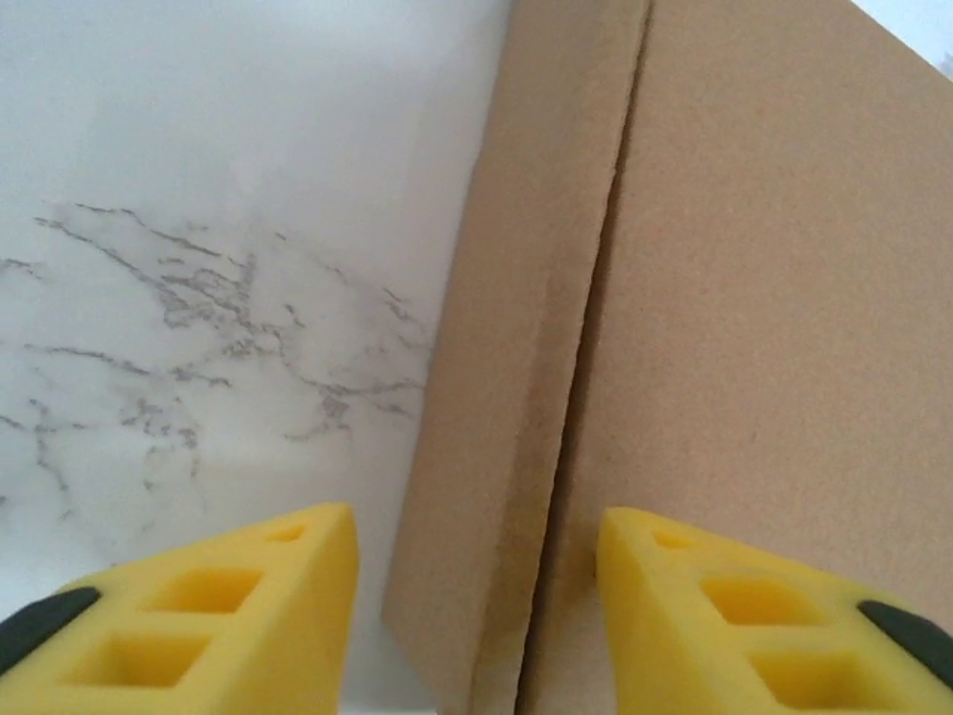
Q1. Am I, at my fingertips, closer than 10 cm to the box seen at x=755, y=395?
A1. yes

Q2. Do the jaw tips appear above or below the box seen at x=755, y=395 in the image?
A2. below

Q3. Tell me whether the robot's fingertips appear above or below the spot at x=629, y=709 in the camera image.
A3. above

